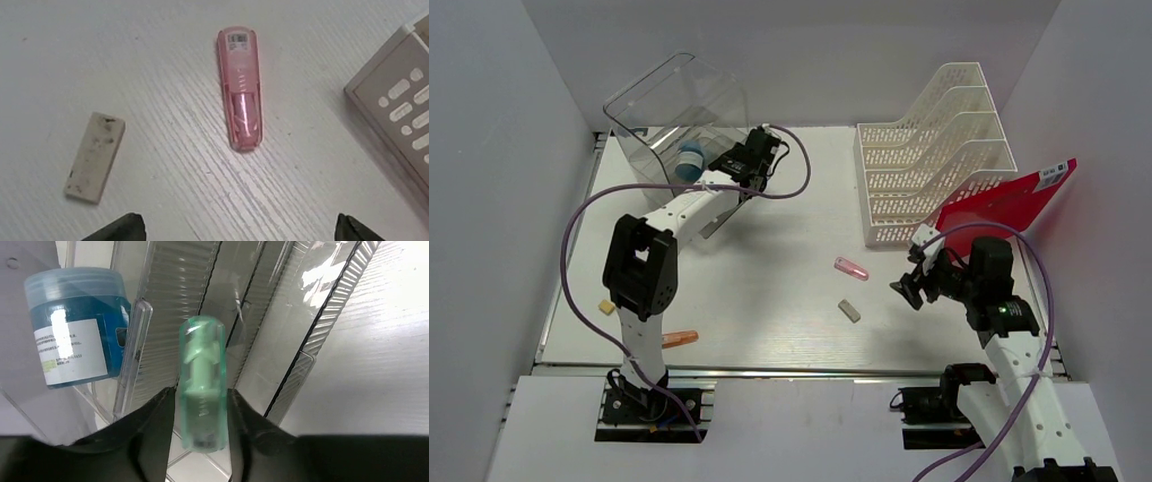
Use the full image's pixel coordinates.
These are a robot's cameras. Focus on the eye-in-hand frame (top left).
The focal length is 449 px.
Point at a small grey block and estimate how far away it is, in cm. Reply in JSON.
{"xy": [96, 157], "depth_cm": 27.3}
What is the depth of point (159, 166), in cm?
28.9
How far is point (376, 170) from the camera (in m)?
0.314
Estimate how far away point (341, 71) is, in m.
0.327
